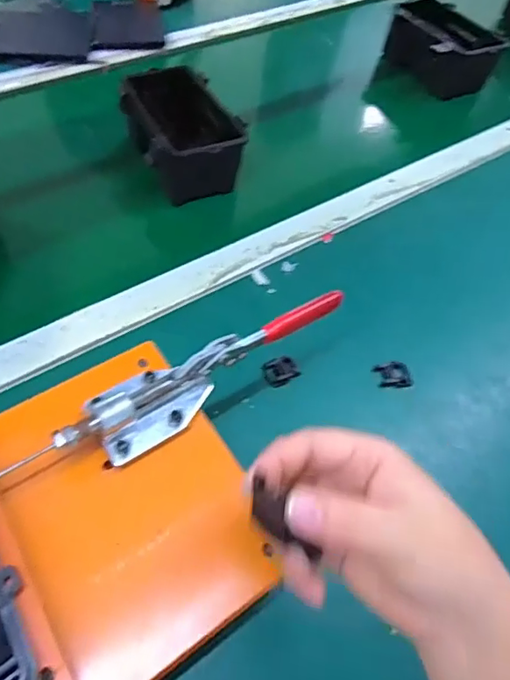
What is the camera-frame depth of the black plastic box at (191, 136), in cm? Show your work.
Opposite edges: (149, 69), (226, 194)
Real span across the line of sight ~ 17.6 cm
Span in the image = sqrt((226 - 149)**2 + (194 - 69)**2) = 147 px
Focal length ~ 530 px
Depth = focal length * real span / span in the image = 530 * 17.6 / 147 = 63.5 cm
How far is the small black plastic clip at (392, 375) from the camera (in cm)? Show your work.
Opposite edges: (373, 372), (410, 372)
Real span across the line of sight ~ 3.4 cm
Span in the image = 410 - 373 = 37 px
Depth = focal length * real span / span in the image = 530 * 3.4 / 37 = 48.7 cm
